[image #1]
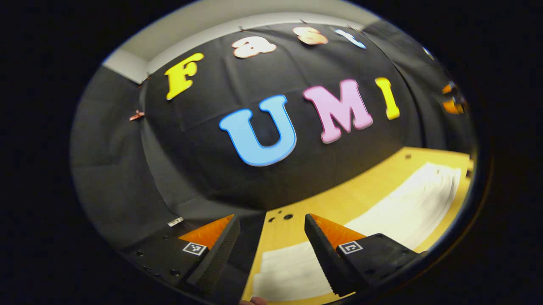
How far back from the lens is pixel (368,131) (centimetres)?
53.8 cm
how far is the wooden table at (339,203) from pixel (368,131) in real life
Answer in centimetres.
42.0 cm
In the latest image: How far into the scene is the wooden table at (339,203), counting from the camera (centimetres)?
51.5 cm
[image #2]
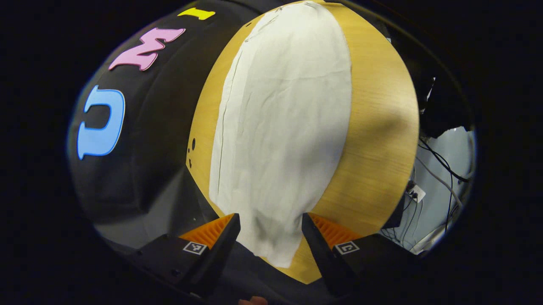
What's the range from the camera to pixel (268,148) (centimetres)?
16.7 cm
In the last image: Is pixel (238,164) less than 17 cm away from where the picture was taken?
no
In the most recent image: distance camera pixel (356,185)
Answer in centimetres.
9.6 cm
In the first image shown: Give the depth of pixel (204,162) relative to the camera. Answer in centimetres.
56.9 cm
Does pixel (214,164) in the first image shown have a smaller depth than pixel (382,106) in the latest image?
no
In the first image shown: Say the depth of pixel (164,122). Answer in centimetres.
51.3 cm
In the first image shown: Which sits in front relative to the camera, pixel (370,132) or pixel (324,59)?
pixel (324,59)
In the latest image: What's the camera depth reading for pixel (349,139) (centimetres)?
10.1 cm
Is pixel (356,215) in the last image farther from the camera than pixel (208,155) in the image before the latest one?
no
